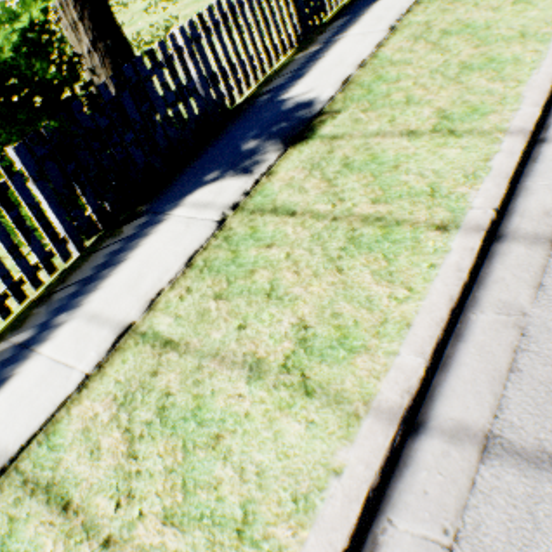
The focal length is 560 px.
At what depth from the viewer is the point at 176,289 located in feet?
14.3

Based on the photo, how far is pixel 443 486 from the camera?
9.26ft

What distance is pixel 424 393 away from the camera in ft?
10.5

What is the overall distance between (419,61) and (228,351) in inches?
163

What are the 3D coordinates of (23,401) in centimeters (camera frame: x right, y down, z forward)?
(-183, 90, 392)

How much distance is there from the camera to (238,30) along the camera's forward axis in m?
6.81

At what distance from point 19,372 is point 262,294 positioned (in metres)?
1.99

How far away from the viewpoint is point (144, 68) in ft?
18.6

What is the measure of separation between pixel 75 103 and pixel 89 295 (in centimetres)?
191

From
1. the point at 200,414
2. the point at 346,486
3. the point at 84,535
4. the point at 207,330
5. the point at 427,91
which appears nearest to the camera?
the point at 346,486

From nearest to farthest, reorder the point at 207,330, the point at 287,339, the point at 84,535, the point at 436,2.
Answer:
the point at 84,535
the point at 287,339
the point at 207,330
the point at 436,2

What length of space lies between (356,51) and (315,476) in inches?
220

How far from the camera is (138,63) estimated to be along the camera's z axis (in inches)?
220

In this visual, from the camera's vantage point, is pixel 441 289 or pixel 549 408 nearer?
pixel 549 408

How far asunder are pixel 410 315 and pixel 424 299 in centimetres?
14

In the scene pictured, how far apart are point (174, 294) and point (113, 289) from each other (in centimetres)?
67

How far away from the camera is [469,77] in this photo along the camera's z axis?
5.43 metres

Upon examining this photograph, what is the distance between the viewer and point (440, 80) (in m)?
5.57

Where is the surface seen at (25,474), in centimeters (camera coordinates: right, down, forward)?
(-156, 122, 341)

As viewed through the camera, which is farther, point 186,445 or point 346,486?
point 186,445

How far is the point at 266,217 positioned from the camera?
471 cm

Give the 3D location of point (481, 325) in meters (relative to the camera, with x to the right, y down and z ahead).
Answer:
(1.15, 0.26, 3.43)

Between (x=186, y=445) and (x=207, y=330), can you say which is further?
(x=207, y=330)
